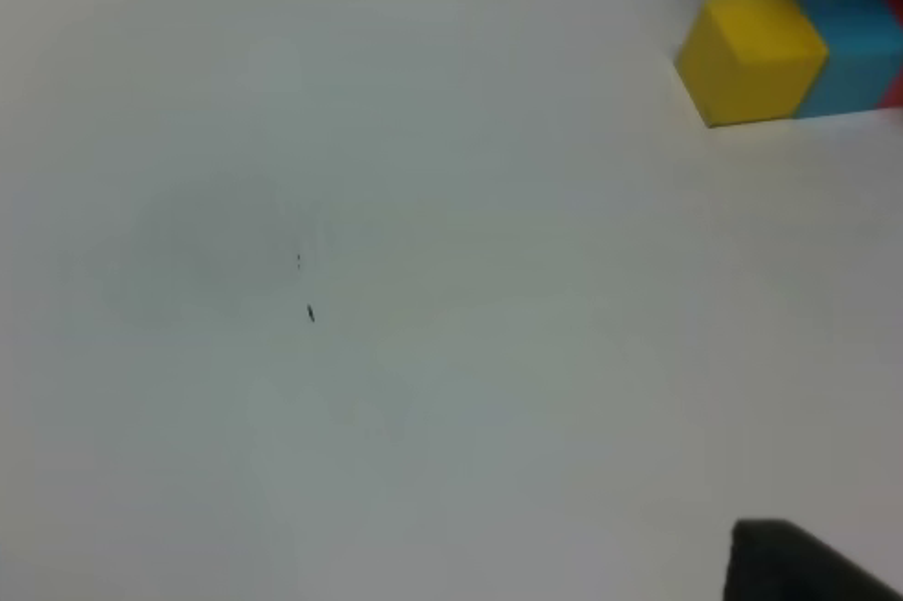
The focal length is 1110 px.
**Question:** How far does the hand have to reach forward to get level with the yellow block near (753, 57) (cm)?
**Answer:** 34.2 centimeters or so.

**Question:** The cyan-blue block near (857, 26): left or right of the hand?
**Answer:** That's right.

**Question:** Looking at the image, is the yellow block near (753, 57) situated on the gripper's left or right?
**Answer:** Right, no doubt.

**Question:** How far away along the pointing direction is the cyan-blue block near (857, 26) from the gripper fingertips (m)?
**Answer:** 0.358 meters ahead.

